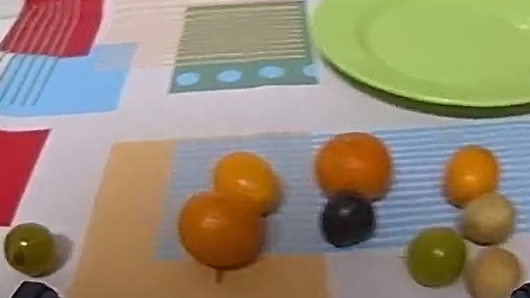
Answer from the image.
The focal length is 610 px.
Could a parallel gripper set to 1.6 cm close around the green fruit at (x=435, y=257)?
no
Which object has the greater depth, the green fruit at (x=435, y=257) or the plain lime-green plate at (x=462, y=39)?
the plain lime-green plate
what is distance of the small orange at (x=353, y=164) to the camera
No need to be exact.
31 cm
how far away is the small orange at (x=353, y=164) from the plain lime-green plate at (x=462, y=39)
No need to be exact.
20 cm
